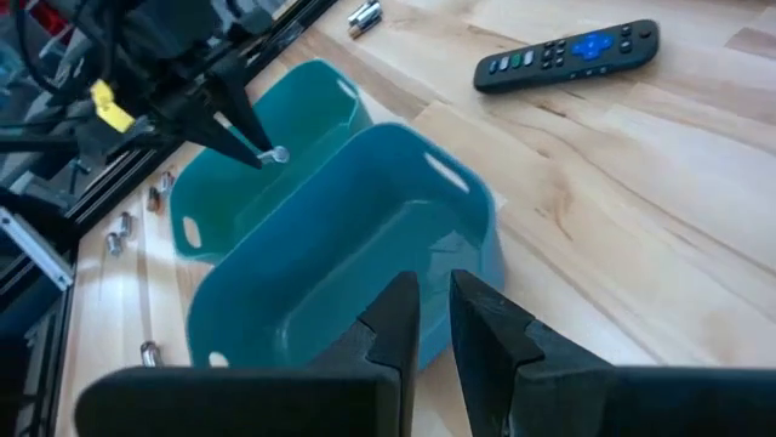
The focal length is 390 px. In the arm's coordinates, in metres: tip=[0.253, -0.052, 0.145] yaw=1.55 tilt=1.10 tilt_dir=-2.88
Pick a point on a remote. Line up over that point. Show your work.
Remote: at (602, 52)
Where the gripper would land: (546, 406)
Gap right in the image ≈ 0.101 m
Gap up in the image ≈ 0.232 m
Image right, in the arm's axes = (cos(yaw), sin(yaw)) = (cos(1.55), sin(1.55)) = (0.021, 1.000)
Image up, in the arm's axes = (-sin(yaw), cos(yaw)) = (-1.000, 0.021)
Move = gap right × image right + gap up × image up = 0.101 × (0.021, 1.000) + 0.232 × (-1.000, 0.021) = (-0.230, 0.106) m
New position = tip + move = (0.253, -0.052) + (-0.230, 0.106) = (0.023, 0.054) m
Distance to move = √((-0.230)² + 0.106²) = 0.253 m
Lined up to begin with (within 0.02 m)? 0.253 ≥ 0.02, so no
